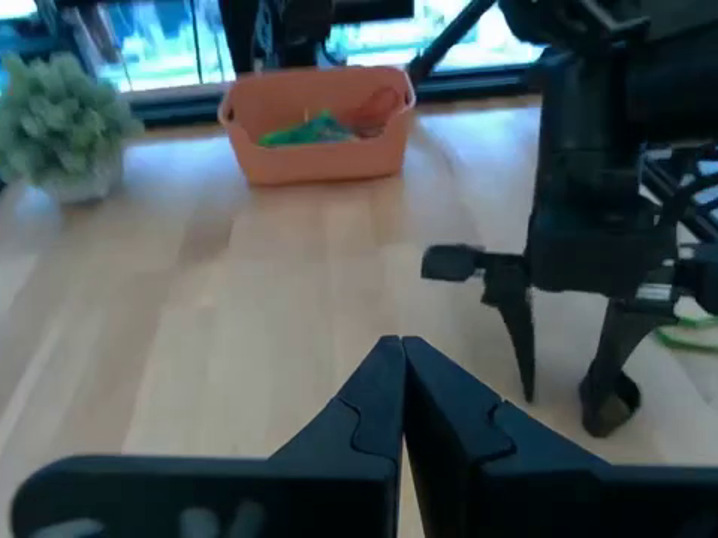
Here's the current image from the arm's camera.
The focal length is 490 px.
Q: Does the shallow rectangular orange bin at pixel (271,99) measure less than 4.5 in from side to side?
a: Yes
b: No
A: b: No
